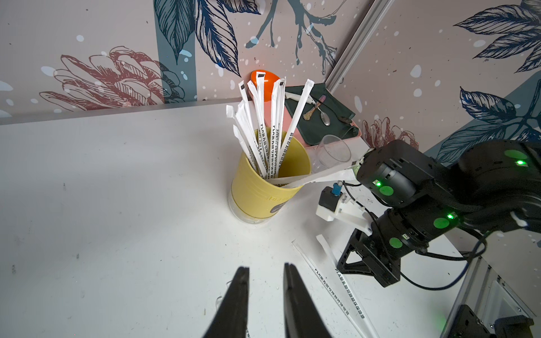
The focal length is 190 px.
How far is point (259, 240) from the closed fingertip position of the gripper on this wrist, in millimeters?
298

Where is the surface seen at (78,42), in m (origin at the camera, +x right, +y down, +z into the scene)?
(-0.350, -0.212, 0.350)

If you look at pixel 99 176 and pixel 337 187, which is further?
pixel 99 176

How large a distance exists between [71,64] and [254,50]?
417 millimetres

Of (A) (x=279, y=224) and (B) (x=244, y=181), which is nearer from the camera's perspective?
(B) (x=244, y=181)

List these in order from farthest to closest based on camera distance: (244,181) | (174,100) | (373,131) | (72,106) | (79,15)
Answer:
(373,131)
(174,100)
(72,106)
(79,15)
(244,181)

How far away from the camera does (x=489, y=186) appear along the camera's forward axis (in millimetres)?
186

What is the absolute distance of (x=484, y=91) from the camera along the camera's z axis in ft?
1.630

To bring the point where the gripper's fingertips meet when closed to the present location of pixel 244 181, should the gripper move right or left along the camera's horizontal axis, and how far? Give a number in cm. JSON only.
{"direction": "left", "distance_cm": 3.6}

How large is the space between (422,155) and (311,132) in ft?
1.302

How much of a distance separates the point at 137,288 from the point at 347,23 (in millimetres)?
895

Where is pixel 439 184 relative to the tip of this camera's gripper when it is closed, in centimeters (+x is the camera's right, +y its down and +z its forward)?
(19.6, -3.0, 11.9)

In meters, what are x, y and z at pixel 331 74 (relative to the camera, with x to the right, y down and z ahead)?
(0.270, -0.359, 0.801)

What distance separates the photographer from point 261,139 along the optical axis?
317 mm

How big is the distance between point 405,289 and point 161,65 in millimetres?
748

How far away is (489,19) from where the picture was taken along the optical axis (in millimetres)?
462

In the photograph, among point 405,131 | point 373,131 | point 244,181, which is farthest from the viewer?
point 373,131

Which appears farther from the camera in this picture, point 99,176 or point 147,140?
point 147,140

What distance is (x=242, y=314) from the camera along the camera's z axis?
71mm

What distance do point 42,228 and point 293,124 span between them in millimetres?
407

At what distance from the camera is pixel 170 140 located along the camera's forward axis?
1.421 ft

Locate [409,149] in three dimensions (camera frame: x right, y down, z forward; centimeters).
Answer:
(17.7, -1.9, 23.6)

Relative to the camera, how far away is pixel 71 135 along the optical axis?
0.366 metres

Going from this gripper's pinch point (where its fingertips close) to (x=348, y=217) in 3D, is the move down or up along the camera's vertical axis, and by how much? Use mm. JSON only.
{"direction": "down", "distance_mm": 30}

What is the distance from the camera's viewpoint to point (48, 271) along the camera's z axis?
0.845 feet

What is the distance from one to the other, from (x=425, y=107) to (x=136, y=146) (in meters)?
0.813

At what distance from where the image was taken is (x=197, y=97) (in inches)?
22.16
